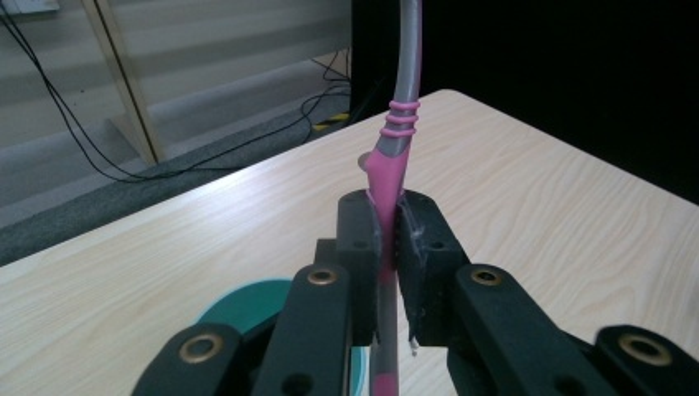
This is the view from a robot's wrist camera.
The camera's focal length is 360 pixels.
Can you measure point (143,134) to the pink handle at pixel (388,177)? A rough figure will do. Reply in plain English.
Roughly 156 cm in a straight line.

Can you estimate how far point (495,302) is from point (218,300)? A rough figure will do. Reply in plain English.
15 cm or so.

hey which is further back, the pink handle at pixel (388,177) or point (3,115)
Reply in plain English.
Point (3,115) is further.

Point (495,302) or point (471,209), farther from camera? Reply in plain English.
It's point (471,209).

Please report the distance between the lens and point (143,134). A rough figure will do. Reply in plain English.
Roughly 140 cm.

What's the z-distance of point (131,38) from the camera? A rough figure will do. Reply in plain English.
Estimated at 118 cm.

